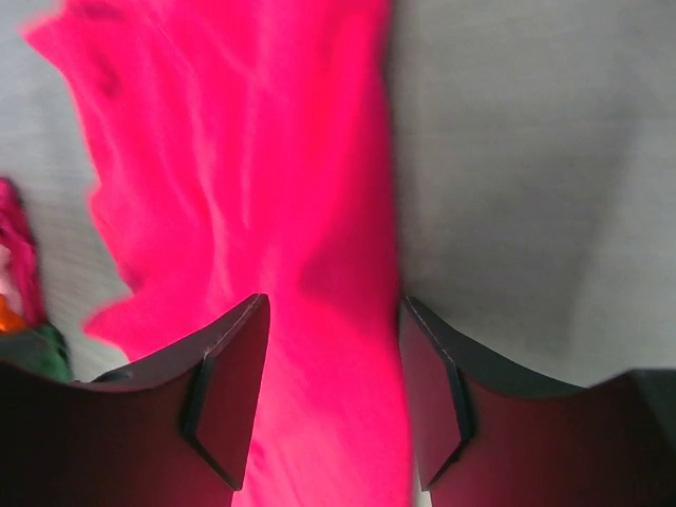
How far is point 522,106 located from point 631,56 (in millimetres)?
25

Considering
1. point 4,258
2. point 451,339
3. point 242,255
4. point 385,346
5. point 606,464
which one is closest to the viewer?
point 606,464

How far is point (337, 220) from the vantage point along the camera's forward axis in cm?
14.7

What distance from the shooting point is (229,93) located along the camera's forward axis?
16.8 centimetres

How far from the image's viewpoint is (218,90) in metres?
0.170

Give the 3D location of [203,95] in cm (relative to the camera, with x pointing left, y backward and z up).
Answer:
(5.8, -17.5, 6.7)

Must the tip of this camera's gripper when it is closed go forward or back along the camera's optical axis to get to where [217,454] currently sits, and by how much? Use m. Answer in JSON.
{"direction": "back", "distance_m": 0.064}

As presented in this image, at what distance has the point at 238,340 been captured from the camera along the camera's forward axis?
10.1 centimetres

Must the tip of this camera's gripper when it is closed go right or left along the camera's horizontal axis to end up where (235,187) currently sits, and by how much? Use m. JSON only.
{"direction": "left", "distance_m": 0.042}

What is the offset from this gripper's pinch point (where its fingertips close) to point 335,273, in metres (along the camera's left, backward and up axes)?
(-0.001, -0.004, 0.011)

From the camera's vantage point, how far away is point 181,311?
21.9 centimetres

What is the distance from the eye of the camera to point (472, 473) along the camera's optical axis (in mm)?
70

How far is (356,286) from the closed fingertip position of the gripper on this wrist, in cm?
1.1

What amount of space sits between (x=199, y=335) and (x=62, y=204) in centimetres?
27.9

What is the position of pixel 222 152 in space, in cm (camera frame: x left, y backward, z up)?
(5.0, -17.6, 4.3)

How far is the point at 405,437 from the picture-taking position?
0.520ft

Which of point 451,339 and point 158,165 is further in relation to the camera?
point 158,165

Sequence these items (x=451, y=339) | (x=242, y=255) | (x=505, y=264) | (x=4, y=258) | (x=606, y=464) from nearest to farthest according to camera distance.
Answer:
(x=606, y=464) → (x=451, y=339) → (x=505, y=264) → (x=242, y=255) → (x=4, y=258)

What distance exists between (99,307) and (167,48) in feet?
0.714

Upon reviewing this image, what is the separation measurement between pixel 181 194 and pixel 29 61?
186 mm

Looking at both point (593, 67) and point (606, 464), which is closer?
point (606, 464)

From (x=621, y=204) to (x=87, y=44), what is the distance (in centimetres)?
25.3

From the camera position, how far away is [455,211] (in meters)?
0.130

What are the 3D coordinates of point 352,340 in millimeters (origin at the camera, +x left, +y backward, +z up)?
(-5, -159, -34)

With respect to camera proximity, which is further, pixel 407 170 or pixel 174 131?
pixel 174 131

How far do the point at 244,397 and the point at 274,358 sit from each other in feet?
0.248

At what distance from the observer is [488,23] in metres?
0.110
